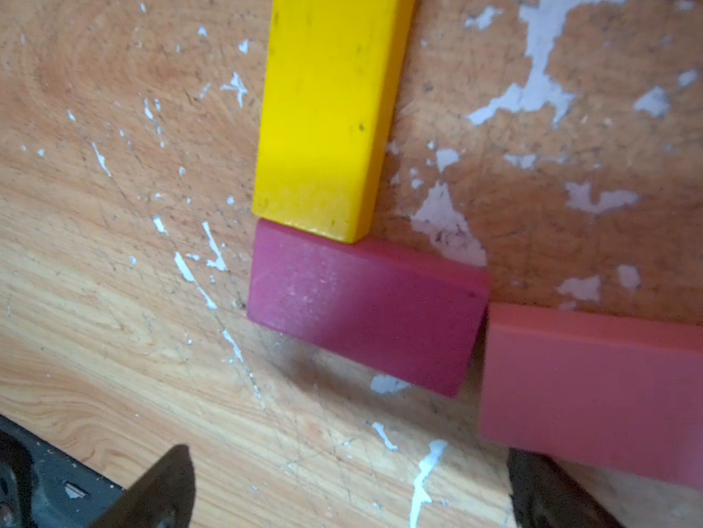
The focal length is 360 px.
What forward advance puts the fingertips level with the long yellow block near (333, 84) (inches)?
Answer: 1.0 inches.
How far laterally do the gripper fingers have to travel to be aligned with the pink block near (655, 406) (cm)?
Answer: 6.2 centimetres to the right.
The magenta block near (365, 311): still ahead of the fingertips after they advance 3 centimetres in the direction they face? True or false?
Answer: False.
